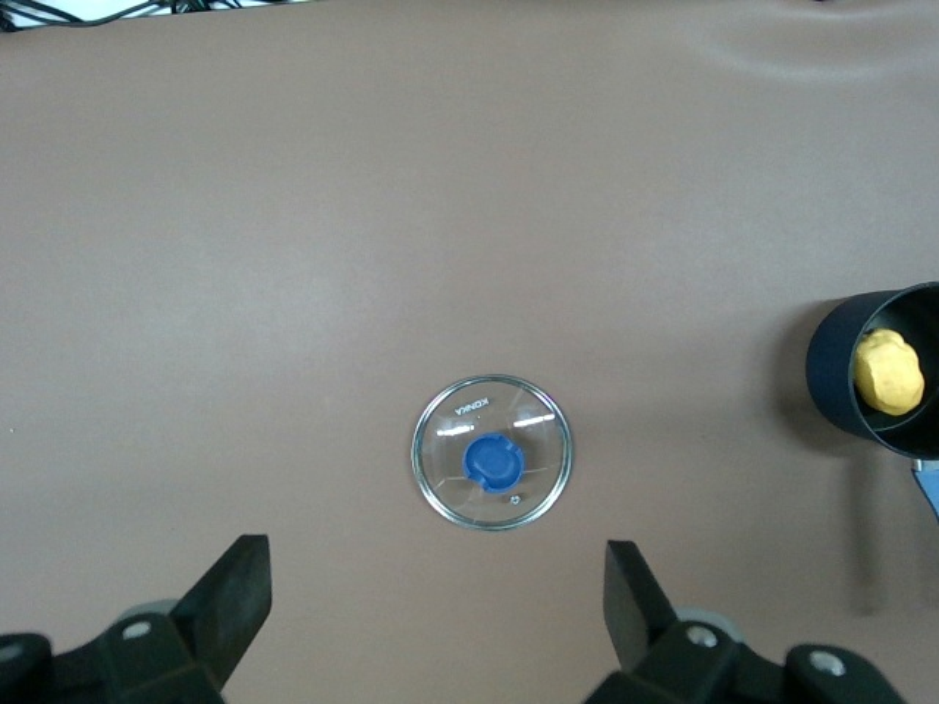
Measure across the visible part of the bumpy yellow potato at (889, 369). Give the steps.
True size ≈ 8.7 cm
Opposite edges: (889, 330), (889, 414)
Size in pixels = 414 − 330 = 84 px
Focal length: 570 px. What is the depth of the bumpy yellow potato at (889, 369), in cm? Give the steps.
Depth = focal length × true size ÷ size in pixels = 570 × 8.7 ÷ 84 = 59.0 cm
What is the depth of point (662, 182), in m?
0.611
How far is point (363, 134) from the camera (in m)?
0.608
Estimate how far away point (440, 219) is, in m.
0.613
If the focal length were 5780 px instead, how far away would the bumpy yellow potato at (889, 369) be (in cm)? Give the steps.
Depth = focal length × true size ÷ size in pixels = 5780 × 8.7 ÷ 84 = 598.6 cm
